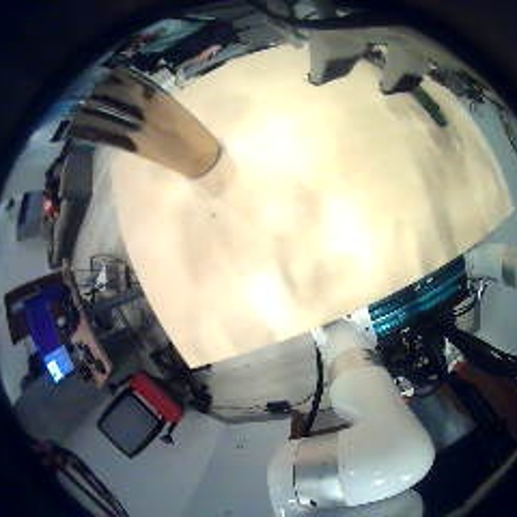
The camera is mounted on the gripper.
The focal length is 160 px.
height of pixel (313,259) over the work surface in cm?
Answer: 0.0 cm
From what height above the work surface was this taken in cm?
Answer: 29.7 cm
